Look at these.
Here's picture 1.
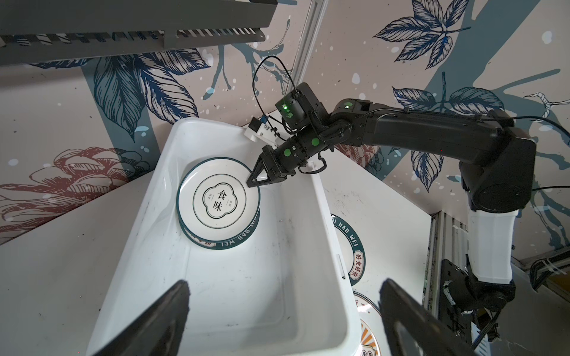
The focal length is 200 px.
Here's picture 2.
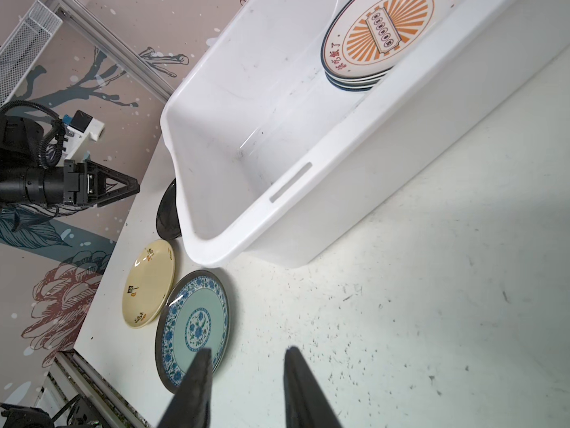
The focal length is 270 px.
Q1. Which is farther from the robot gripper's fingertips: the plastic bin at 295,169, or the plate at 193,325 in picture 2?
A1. plate

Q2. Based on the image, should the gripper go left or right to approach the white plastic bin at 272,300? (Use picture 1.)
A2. left

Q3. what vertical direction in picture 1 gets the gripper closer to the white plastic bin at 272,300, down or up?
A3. down

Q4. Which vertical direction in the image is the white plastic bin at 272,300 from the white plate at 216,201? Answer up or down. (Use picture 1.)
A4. down

